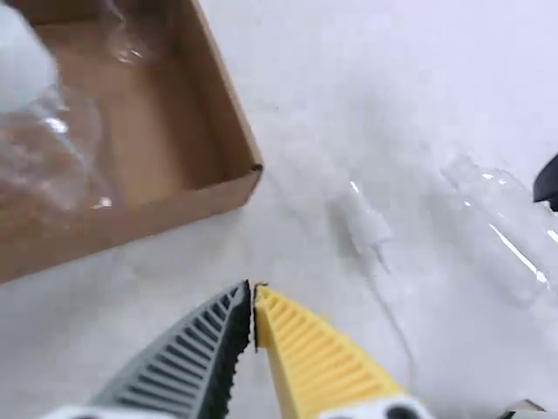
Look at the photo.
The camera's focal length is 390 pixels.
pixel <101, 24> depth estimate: 29 cm
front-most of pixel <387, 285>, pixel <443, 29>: pixel <387, 285>
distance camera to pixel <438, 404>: 24 cm
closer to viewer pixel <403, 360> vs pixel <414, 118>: pixel <403, 360>
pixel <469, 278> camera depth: 27 cm
